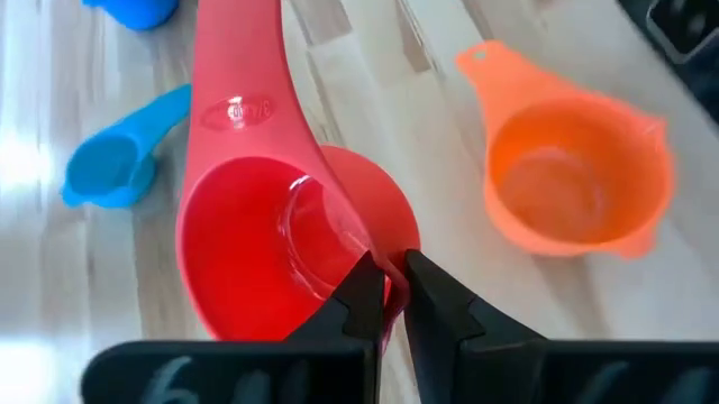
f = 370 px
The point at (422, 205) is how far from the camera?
24.6 centimetres

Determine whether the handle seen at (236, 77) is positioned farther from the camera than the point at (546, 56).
nope

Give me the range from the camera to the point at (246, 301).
13.5 centimetres

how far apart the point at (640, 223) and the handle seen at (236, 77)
18.7 centimetres

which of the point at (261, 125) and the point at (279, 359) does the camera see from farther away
the point at (261, 125)

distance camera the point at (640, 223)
17.1 centimetres

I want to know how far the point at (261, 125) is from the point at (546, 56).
24.0 centimetres

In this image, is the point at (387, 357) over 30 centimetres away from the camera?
nope

